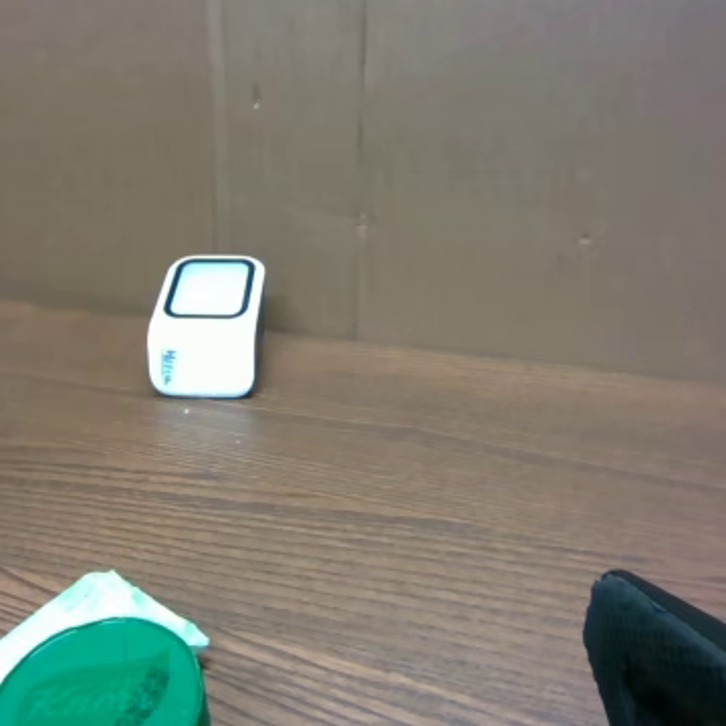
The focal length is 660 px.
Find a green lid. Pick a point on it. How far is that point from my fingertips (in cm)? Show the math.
Where the fingertips would meet: at (275, 600), depth ~ 9.5 cm
Green lid: at (109, 674), depth ~ 20.9 cm
Ahead = object depth - fingertip depth = 20.9 - 9.5 = 11.4 cm
Right of the fingertips ~ -5.3 cm
Down from the fingertips ~ 6.6 cm
Distance = sqrt(ahead**2 + right**2 + down**2) = sqrt(11.4**2 + (-5.3)**2 + 6.6**2) = 14.2 cm
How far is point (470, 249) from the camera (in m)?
0.583
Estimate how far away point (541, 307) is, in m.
0.581
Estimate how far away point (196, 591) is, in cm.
35.0
